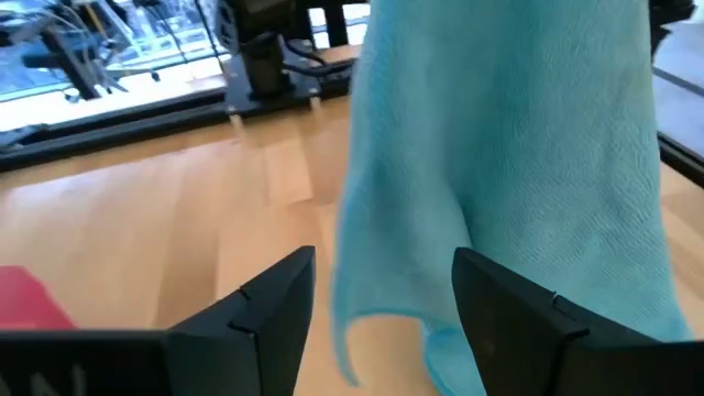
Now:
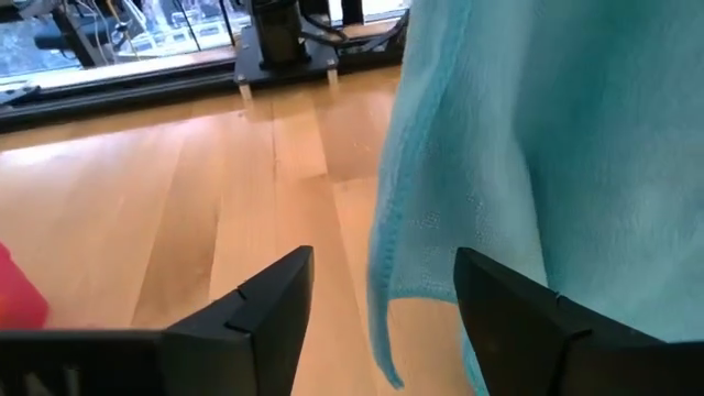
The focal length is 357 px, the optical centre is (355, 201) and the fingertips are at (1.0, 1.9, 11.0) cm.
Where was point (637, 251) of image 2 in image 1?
[546, 268]
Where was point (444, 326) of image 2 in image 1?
[405, 338]
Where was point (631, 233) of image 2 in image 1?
[541, 254]
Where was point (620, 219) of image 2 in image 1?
[532, 242]
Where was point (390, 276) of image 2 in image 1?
[352, 298]
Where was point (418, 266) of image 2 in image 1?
[377, 288]
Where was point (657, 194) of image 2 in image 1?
[558, 220]
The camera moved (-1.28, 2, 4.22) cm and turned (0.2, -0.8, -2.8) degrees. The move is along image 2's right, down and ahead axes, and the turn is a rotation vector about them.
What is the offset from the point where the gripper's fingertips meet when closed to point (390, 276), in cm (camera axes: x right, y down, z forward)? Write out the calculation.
Match in image 1: (352, 298)
Lens distortion: small
Corrected for the turn = (352, 298) rotated by (-0.2, 0.8, 2.8) degrees = (352, 299)
Parallax in x = 352 - 390 = -38 px
Pixels from centre = 352 - 355 = -3 px
Depth = (focal length × move right - pixels from centre × move ahead) / parallax = (357 × (-1.28) - (-3) × 4.22) / (-38) = (-456.96 - (-12.66)) / (-38) = -444.3 / (-38) = 11.7 cm
Right of the camera = (x - centre x) × depth / focal length = (390 - 355) × 11.7 / 357 = 1.1 cm
Down from the camera = (y - centre y) × depth / focal length = (276 - 201) × 11.7 / 357 = 2.5 cm
From the fingertips = (right, down, depth) - fingertips = (1.1, 2.5, 11.7) - (1.0, 1.9, 11.0) = (0.1, 0.6, 0.7) cm
Would closing now pinch that exact spot? maybe
